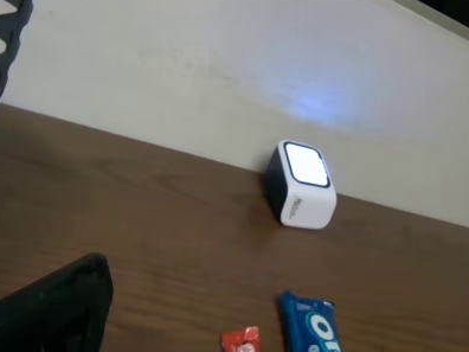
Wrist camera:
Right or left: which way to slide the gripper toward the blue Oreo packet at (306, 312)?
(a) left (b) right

(b) right

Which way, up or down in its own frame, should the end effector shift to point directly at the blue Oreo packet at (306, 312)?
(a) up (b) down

(b) down

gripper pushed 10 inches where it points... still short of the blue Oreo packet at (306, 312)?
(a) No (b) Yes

(a) No

